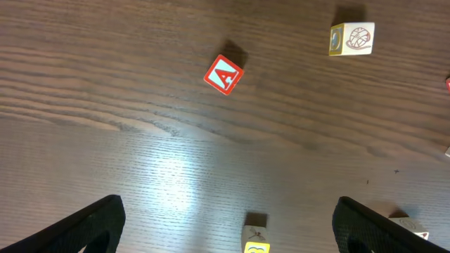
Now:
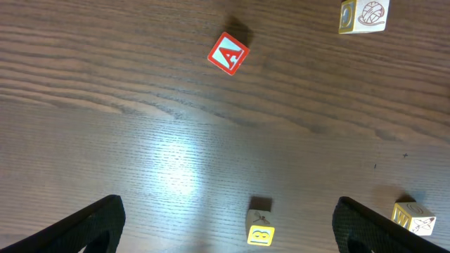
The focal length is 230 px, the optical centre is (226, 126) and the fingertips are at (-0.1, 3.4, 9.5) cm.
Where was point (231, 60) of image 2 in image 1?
[226, 81]
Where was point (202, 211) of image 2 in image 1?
[198, 227]
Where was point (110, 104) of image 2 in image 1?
[108, 121]
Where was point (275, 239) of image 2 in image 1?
out of view
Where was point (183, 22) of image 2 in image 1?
[181, 44]
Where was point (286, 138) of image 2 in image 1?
[280, 154]
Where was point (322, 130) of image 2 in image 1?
[315, 147]
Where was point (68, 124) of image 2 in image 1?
[66, 141]
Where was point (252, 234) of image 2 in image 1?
[247, 250]
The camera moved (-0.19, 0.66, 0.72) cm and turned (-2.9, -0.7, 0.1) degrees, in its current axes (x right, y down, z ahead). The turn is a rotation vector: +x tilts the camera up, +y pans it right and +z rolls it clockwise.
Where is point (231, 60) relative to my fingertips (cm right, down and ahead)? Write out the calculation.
Same point in image 1: (226, 81)
Lens distortion: small
Without the rotation = (226, 81) rotated by (2.9, 0.7, -0.1) degrees = (229, 69)
Disparity in y = 69 - 60 = 9 px, too small to triangulate
Depth: about 21.6 cm
Right of the camera = (x - centre x) * depth / focal length = (231 - 226) * 21.6 / 230 = 0.5 cm
Down from the camera = (y - centre y) * depth / focal length = (60 - 126) * 21.6 / 230 = -6.2 cm
From the fingertips = (right, down, depth) - fingertips = (0.5, -6.2, 21.6) - (-0.1, 3.4, 9.5) = (0.6, -9.6, 12.1) cm
Between the fingers? no
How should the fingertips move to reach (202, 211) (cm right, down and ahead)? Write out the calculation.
Same point in image 1: (198, 227)
Lens distortion: small
Without the rotation = (198, 227) rotated by (2.9, 0.7, -0.1) degrees = (202, 213)
Disparity in y = 213 - 211 = 2 px, too small to triangulate
Depth: about 30.5 cm
Right of the camera = (x - centre x) * depth / focal length = (202 - 226) * 30.5 / 230 = -3.2 cm
Down from the camera = (y - centre y) * depth / focal length = (211 - 126) * 30.5 / 230 = 11.3 cm
From the fingertips = (right, down, depth) - fingertips = (-3.2, 11.3, 30.5) - (-0.1, 3.4, 9.5) = (-3.1, 7.9, 21.0) cm
Between the fingers? no
